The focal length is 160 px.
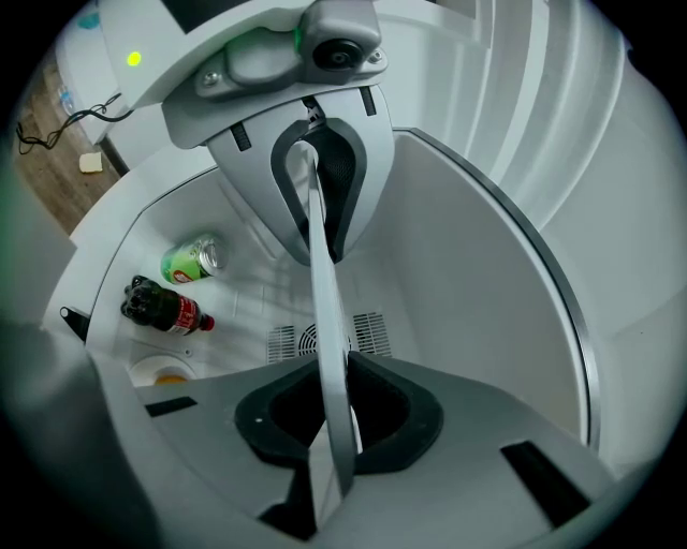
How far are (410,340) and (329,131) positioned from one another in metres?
0.28

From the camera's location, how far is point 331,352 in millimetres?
74

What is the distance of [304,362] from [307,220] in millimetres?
85

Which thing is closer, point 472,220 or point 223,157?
point 223,157

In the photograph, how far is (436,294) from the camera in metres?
0.17

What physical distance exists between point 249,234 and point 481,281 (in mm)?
308

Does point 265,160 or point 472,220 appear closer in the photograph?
point 265,160

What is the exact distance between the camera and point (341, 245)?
11.2cm

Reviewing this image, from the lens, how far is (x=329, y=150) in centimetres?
9.0

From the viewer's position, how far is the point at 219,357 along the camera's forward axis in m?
0.23

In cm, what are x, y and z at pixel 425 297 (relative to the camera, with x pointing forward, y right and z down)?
(20.1, 10.9, 3.0)

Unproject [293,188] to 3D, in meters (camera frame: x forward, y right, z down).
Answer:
(0.079, -0.027, -0.047)

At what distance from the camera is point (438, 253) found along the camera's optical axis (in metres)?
0.16

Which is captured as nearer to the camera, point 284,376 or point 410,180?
point 284,376

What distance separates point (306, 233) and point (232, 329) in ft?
0.90

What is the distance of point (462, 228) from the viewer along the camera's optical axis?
128 mm

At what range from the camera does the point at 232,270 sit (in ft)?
0.93
